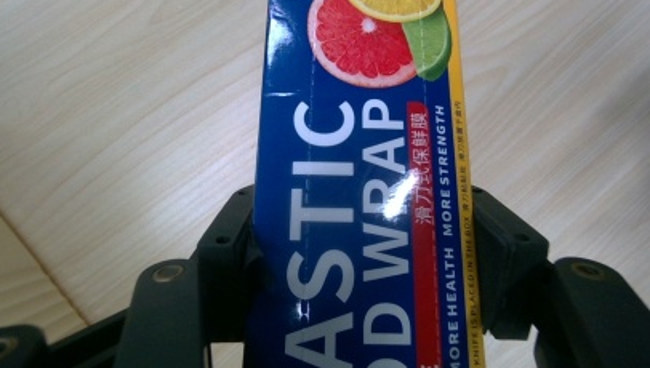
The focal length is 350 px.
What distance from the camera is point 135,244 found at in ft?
0.77

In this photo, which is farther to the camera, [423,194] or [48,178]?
[48,178]

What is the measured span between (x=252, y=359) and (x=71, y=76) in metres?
0.24

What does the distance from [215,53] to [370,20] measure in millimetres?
174

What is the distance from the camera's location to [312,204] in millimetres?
86

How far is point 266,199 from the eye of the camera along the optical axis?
8.7cm

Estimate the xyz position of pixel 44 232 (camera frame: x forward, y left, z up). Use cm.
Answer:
(22.5, 18.5, -3.2)

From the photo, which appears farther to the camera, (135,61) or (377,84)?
(135,61)

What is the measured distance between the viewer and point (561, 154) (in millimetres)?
281

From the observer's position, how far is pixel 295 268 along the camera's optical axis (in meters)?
0.08

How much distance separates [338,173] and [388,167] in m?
0.01

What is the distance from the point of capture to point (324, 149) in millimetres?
90

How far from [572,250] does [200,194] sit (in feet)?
0.96

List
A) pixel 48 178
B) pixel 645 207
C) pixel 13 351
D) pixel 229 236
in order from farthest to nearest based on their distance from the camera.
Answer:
pixel 645 207, pixel 48 178, pixel 229 236, pixel 13 351

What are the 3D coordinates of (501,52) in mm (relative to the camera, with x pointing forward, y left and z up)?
(275, -140, 105)

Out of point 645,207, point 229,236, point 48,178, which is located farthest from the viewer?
point 645,207

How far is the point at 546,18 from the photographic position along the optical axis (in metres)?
0.28

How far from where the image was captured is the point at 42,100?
0.745 feet

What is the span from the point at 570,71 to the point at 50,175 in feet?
1.30

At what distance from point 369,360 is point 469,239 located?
37mm

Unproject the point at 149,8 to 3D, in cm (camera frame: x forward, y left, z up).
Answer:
(23.8, 12.1, 12.1)

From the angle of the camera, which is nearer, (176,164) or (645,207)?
(176,164)

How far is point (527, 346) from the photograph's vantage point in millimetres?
272
